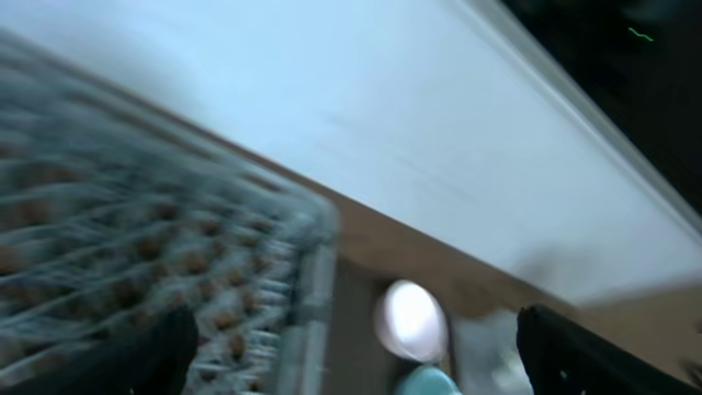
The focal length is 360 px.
[INFO] estimated depth of the spot at 246,108 (millimeters): 506
[INFO] estimated depth of the spot at 626,280 (millimeters): 927
[INFO] estimated depth of the spot at 235,150 (millimeters): 555
[INFO] estimated depth of the spot at 323,134 (millimeters): 543
[INFO] estimated depth of the spot at 360,157 (millimeters): 582
[INFO] estimated depth of the spot at 25,247 (millimeters): 336
[INFO] measured depth of the spot at 501,183 (millimeters): 622
